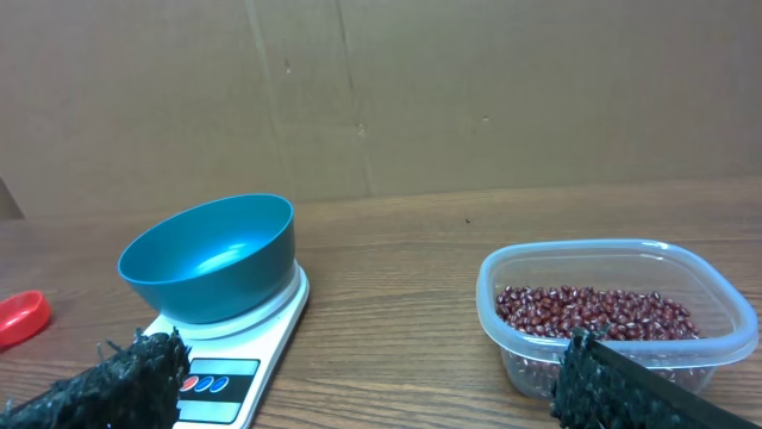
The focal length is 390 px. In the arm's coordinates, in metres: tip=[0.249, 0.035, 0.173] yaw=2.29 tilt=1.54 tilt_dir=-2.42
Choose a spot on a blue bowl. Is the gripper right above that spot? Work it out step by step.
Blue bowl: at (231, 237)
Where the gripper would land: below the image
Offset right in the image ≈ -0.194 m
Offset up in the image ≈ 0.320 m
Image right, in the arm's axes = (cos(yaw), sin(yaw)) = (cos(2.29), sin(2.29)) = (-0.659, 0.752)
Image up, in the arm's axes = (-sin(yaw), cos(yaw)) = (-0.752, -0.659)
Move = offset right × image right + offset up × image up = -0.194 × (-0.659, 0.752) + 0.320 × (-0.752, -0.659) = (-0.113, -0.357) m
Goal = tip + move = (0.249, 0.035) + (-0.113, -0.357) = (0.136, -0.322) m
Distance to move = √((-0.113)² + (-0.357)²) = 0.374 m
Lined up (within 0.02 m)? 0.374 ≥ 0.02, so no
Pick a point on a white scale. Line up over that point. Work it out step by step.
White scale: at (236, 344)
Where the gripper would land: below the image
Offset right in the image ≈ -0.153 m
Offset up in the image ≈ 0.185 m
Image right, in the arm's axes = (cos(yaw), sin(yaw)) = (cos(2.29), sin(2.29)) = (-0.659, 0.752)
Image up, in the arm's axes = (-sin(yaw), cos(yaw)) = (-0.752, -0.659)
Move = offset right × image right + offset up × image up = -0.153 × (-0.659, 0.752) + 0.185 × (-0.752, -0.659) = (-0.038, -0.237) m
Goal = tip + move = (0.249, 0.035) + (-0.038, -0.237) = (0.211, -0.202) m
Distance to move = √((-0.038)² + (-0.237)²) = 0.240 m
Lined up before the move (within 0.02 m)? 0.240 ≥ 0.02, so no
